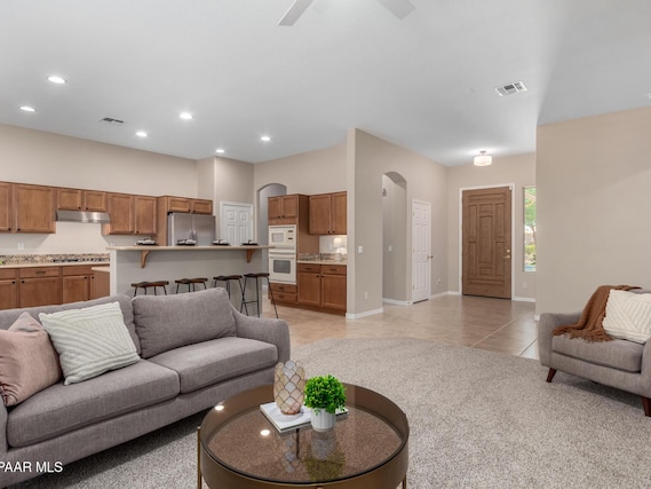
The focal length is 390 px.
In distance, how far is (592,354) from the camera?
3076 mm

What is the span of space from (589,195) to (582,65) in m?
2.14

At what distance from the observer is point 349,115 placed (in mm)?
5490

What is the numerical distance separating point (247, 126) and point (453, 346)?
431 centimetres

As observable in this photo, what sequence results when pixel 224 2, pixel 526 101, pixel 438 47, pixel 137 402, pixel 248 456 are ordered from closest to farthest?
1. pixel 248 456
2. pixel 137 402
3. pixel 224 2
4. pixel 438 47
5. pixel 526 101

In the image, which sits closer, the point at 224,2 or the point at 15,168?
the point at 224,2

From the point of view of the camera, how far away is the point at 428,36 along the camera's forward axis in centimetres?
338

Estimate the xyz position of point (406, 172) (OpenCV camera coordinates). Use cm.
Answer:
(158, -141, 757)

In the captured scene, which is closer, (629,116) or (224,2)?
(224,2)

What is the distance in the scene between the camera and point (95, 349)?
7.25 ft

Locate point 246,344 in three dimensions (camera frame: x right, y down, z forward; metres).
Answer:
(-0.59, 0.74, 2.84)

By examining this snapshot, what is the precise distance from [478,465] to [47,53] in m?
4.82

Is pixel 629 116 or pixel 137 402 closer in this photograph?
pixel 137 402

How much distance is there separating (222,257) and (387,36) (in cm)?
355

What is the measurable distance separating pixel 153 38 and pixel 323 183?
4.46 meters

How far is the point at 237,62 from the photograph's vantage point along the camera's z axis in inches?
151

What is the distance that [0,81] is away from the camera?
13.9ft

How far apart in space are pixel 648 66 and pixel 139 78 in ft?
17.4

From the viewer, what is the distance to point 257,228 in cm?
900

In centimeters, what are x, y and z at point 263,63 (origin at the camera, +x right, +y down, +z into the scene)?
(-62, -182, 387)

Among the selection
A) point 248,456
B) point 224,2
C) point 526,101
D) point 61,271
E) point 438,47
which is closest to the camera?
point 248,456

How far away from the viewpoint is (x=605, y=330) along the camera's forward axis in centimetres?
321

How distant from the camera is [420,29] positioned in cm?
328
